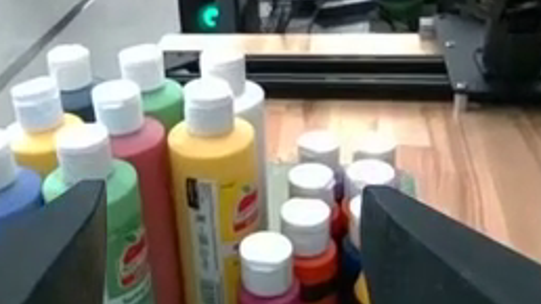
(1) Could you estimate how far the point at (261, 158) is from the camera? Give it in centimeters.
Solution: 40.7 cm or so.
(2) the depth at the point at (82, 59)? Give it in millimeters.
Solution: The depth is 415 mm.
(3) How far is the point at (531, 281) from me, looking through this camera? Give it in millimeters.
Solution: Roughly 79 mm.
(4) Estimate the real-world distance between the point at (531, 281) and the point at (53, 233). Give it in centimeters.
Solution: Around 5.6 cm, point to point.
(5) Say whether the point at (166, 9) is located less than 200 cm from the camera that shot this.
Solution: No.
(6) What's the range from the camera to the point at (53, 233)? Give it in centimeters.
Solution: Roughly 8.4 cm from the viewpoint.
